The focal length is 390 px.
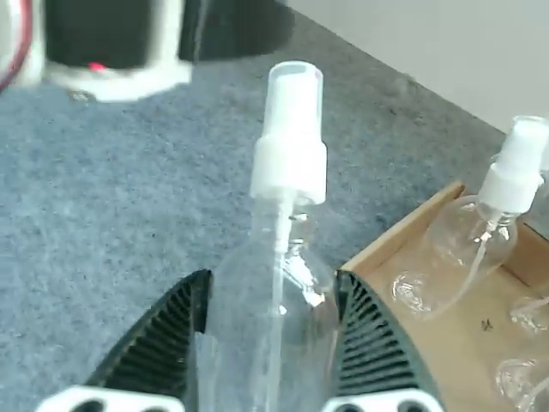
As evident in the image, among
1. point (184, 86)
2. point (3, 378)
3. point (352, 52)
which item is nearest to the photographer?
point (3, 378)

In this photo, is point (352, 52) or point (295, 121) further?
point (352, 52)

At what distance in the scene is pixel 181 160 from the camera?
323 millimetres

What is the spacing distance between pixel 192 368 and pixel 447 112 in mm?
422

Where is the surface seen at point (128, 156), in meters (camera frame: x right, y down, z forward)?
(-0.128, -0.041, 0.318)

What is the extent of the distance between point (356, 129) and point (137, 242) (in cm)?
23.4

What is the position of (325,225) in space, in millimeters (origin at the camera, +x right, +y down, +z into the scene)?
(33, 15, 303)

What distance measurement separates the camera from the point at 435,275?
286mm

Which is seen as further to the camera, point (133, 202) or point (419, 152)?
point (419, 152)

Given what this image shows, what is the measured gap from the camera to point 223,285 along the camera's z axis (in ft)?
0.359

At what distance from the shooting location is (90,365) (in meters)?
0.216

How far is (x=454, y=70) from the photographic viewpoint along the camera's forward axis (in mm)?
425

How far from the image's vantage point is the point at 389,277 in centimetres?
27.9

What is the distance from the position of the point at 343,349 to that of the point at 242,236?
0.644ft

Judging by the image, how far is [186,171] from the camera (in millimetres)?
317

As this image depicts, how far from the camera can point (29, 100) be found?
343 mm

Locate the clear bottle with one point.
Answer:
(274, 318)

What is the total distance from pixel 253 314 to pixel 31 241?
0.727 ft
